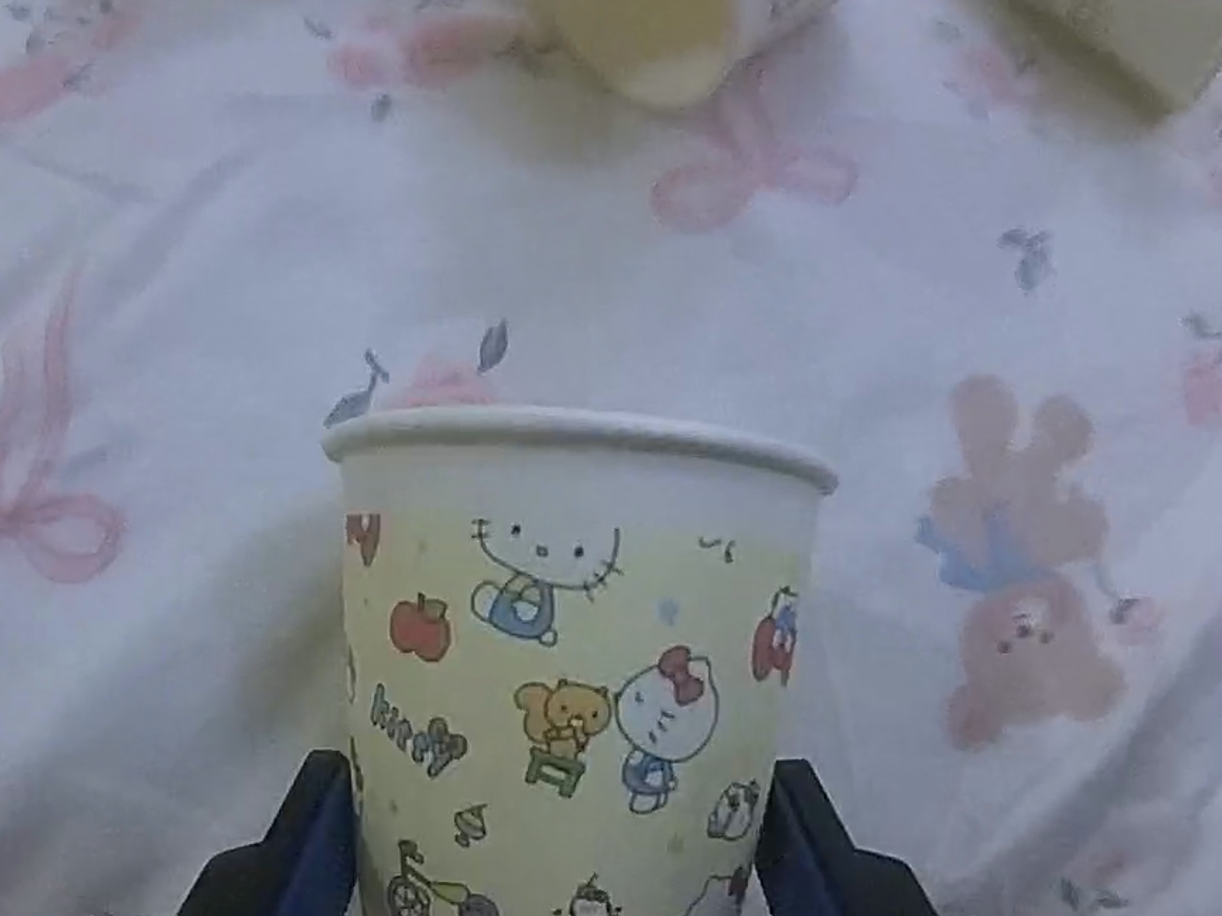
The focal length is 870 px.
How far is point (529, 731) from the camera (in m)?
0.092
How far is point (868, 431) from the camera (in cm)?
16.5
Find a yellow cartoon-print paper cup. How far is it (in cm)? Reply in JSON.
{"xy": [569, 596], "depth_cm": 9.0}
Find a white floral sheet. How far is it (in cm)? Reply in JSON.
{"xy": [4, 233], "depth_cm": 14.7}
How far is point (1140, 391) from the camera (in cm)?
17.5
